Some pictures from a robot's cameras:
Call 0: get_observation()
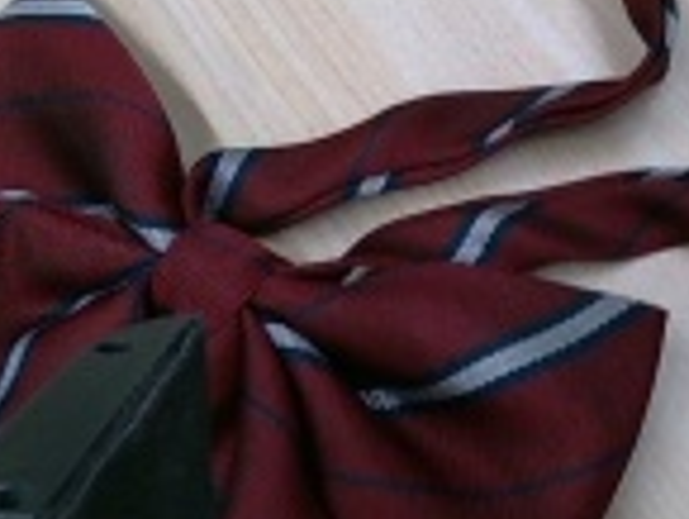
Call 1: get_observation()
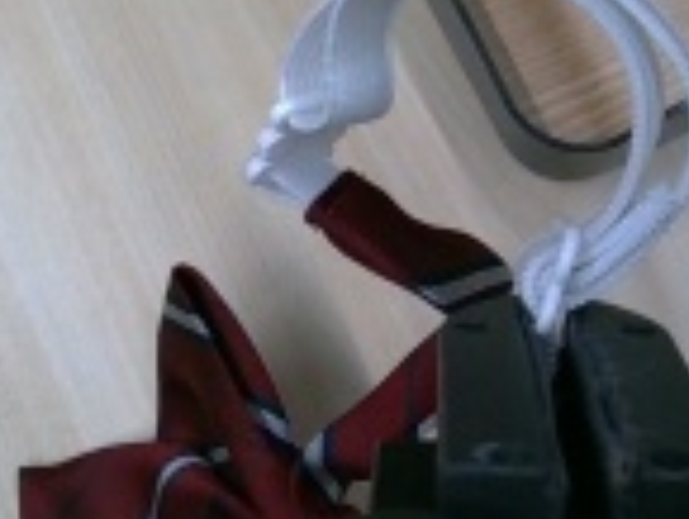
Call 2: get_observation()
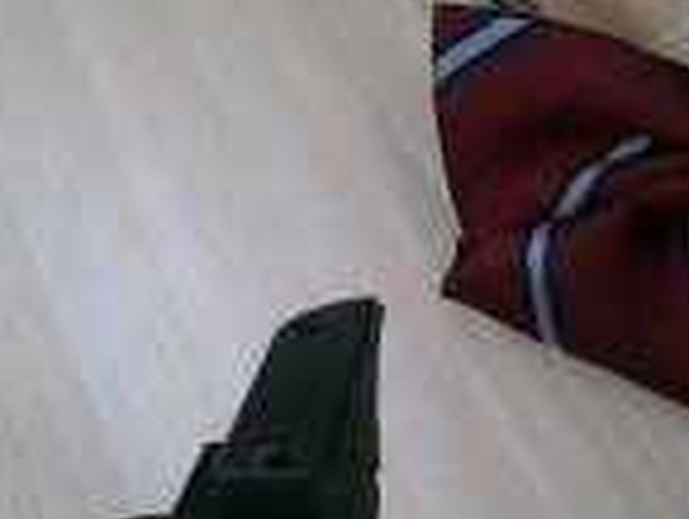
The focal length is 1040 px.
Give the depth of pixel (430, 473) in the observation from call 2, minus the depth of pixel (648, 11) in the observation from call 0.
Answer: 0.053m.
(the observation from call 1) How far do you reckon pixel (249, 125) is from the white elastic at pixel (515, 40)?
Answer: 0.069m.
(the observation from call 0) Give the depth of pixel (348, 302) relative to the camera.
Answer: 0.145m.
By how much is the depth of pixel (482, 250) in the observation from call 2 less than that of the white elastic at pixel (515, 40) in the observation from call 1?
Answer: 0.052m.
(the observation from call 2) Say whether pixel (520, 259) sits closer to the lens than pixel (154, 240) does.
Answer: Yep.
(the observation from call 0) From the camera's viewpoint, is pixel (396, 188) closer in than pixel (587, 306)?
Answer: Nope.
